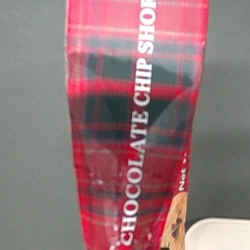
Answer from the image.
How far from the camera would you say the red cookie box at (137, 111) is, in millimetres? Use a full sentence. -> Seen from the camera, the red cookie box at (137, 111) lies at a depth of 84 mm.
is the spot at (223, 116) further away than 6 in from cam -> Yes
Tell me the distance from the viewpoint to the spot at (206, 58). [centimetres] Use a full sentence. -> The estimated depth of the spot at (206, 58) from the camera is 37.2 cm.
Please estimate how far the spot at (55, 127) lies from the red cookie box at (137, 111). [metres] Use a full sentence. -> The 3D distance between the spot at (55, 127) and the red cookie box at (137, 111) comes to 0.326 m.
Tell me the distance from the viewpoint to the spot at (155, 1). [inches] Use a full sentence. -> The distance from the camera to the spot at (155, 1) is 3.2 in.
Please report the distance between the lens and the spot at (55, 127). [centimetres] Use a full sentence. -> The z-distance from the camera to the spot at (55, 127) is 39.9 cm.
